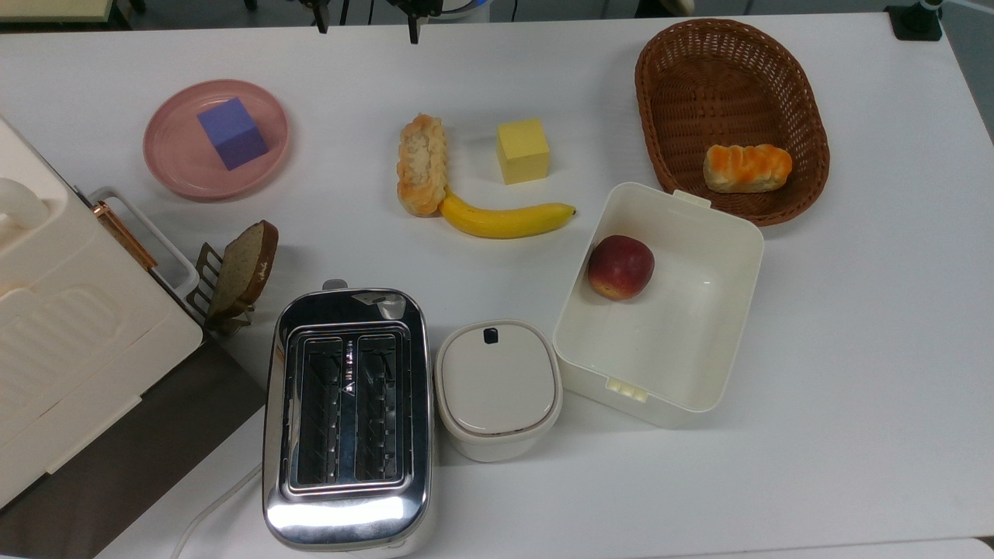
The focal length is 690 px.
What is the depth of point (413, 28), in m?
0.677
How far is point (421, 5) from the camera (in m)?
0.652
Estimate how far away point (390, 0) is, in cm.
63.5
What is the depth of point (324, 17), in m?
0.690
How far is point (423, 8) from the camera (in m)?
0.654
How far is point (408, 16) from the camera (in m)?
0.659
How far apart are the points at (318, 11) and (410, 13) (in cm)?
9.2
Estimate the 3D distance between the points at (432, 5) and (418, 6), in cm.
1.8
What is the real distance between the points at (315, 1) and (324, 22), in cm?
3.9
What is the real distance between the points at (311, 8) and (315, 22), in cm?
1.9
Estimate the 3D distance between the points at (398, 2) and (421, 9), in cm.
2.7
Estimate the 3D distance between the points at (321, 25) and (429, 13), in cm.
11.6
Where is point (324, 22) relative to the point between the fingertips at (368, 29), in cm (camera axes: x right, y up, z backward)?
-4.2, 0.4, 0.8
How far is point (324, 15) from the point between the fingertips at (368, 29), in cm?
4.5
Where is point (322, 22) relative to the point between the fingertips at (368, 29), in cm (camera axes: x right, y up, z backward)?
-4.2, 0.2, 1.6
